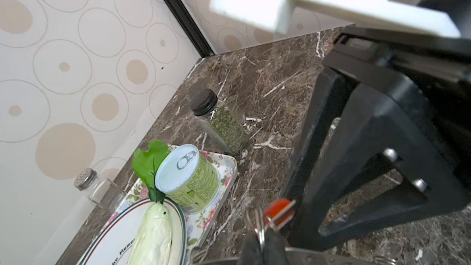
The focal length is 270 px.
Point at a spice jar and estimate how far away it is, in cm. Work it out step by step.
Position in the image: (220, 121)
Opposite edges: (194, 95), (243, 144)
Apparent span = √((243 - 194)² + (144 - 95)²) = 69 px
True span ≈ 11.0 cm
Depth = focal length · true span / apparent span = 270 · 11.0 / 69 = 43.0 cm
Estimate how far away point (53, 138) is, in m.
0.52
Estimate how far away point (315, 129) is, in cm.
14.5
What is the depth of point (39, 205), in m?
0.50
